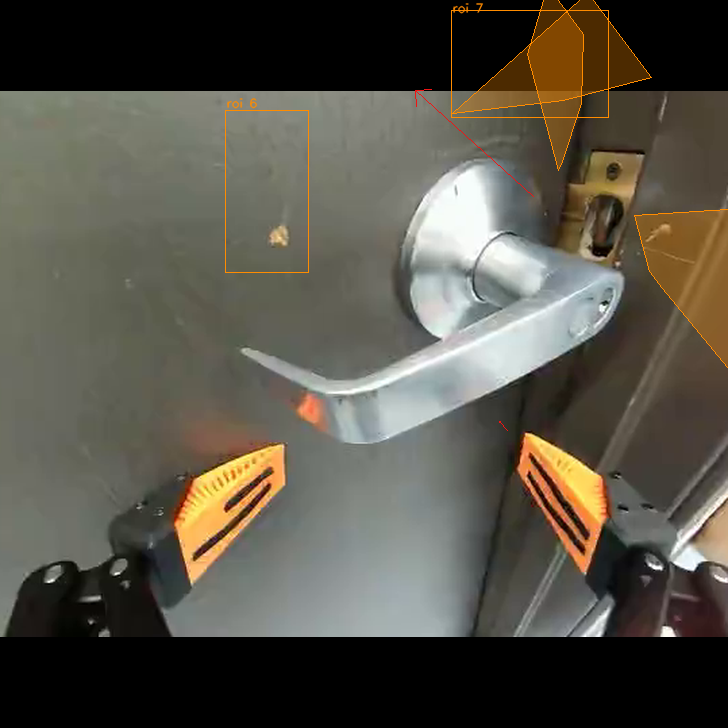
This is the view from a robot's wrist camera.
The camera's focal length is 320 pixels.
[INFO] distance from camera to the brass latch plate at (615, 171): 14 centimetres
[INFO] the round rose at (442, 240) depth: 14 centimetres
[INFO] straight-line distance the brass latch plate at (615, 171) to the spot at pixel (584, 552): 16 centimetres
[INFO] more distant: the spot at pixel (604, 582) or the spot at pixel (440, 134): the spot at pixel (440, 134)
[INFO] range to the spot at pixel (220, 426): 15 centimetres
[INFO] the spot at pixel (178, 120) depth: 10 centimetres
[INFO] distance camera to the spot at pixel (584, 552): 12 centimetres
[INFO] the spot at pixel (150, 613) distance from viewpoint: 9 centimetres
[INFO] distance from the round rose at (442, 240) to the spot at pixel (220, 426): 13 centimetres
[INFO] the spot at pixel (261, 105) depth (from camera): 10 centimetres
